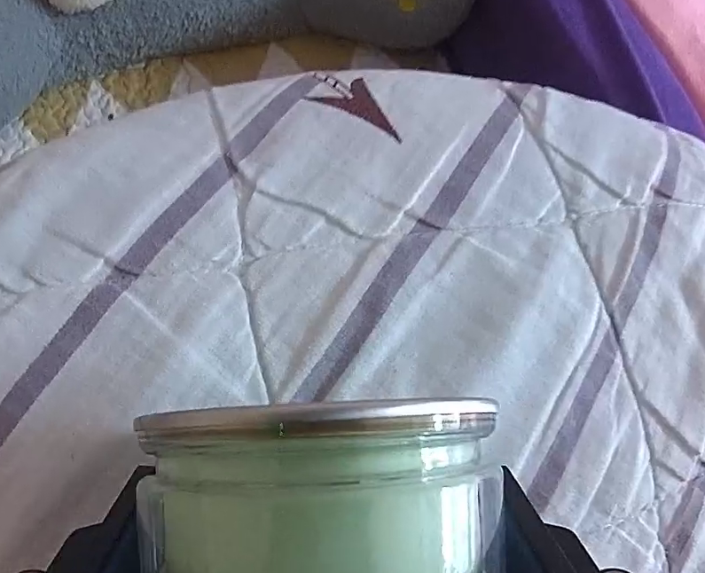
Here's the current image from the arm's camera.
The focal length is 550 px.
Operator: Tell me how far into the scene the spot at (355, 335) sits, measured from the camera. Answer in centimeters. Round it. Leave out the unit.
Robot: 15
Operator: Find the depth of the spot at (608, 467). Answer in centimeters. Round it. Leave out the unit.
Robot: 15
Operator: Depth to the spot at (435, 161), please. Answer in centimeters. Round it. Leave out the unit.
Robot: 17
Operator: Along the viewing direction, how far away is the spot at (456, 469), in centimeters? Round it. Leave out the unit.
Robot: 8
